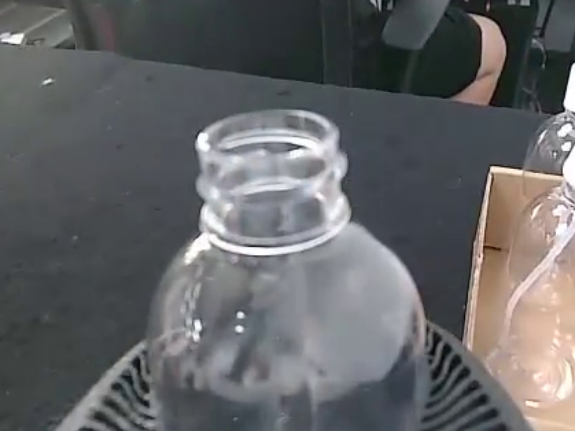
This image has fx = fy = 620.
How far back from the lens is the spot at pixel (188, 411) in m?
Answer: Roughly 0.097m.
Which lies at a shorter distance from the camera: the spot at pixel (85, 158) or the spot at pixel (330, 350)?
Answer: The spot at pixel (330, 350).
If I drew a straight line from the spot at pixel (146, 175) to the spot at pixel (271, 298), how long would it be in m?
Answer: Roughly 0.290m.
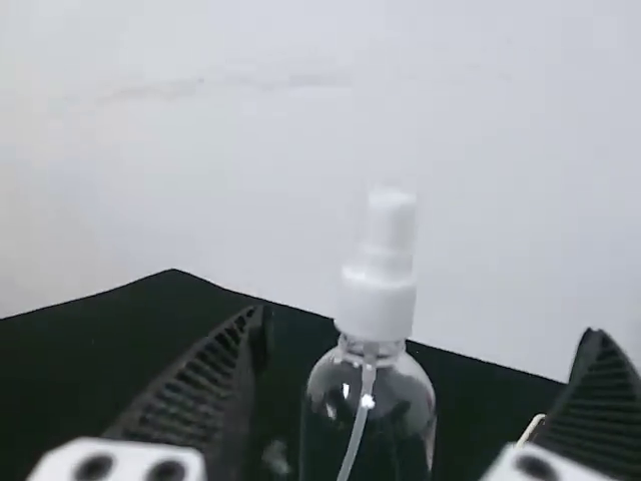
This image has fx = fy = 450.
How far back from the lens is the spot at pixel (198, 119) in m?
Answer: Roughly 0.493m.
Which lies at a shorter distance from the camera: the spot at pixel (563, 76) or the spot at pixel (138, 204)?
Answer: The spot at pixel (563, 76).
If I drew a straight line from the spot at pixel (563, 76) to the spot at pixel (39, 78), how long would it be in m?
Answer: Roughly 0.620m.
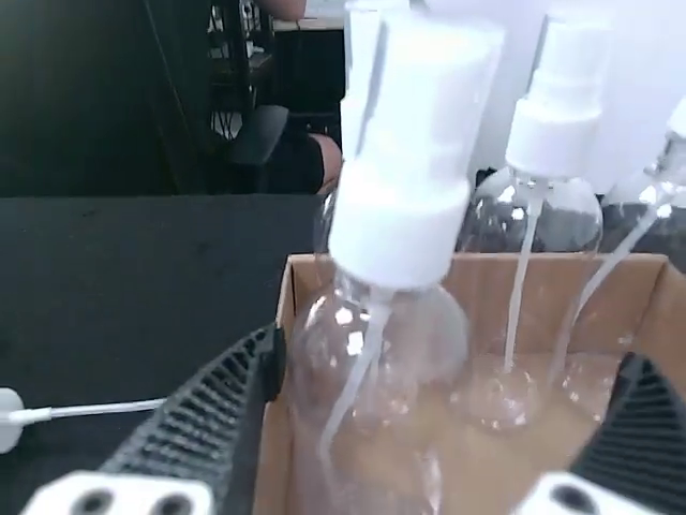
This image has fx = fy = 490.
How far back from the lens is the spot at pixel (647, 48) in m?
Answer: Roughly 0.802m.
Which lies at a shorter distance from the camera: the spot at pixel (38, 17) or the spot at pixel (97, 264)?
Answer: The spot at pixel (97, 264).
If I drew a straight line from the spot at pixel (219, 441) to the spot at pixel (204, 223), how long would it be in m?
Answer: Roughly 0.212m.
